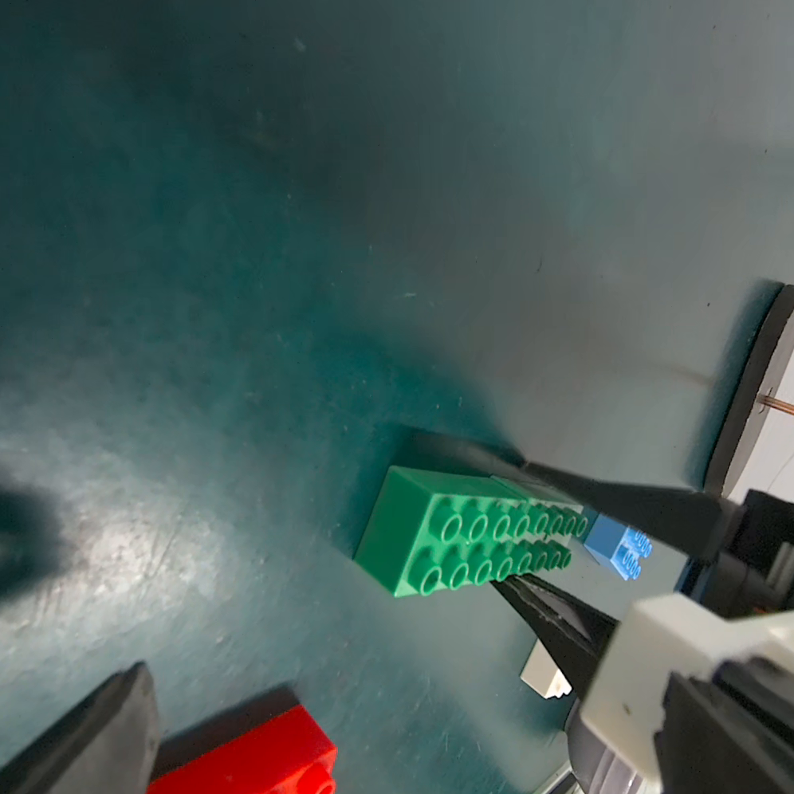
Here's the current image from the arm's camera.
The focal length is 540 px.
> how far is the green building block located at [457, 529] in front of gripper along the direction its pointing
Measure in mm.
Around 65 millimeters to go.
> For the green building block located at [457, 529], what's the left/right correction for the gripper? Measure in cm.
Best guess: 1.3 centimeters to the right.
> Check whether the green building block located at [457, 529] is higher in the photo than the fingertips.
Yes.
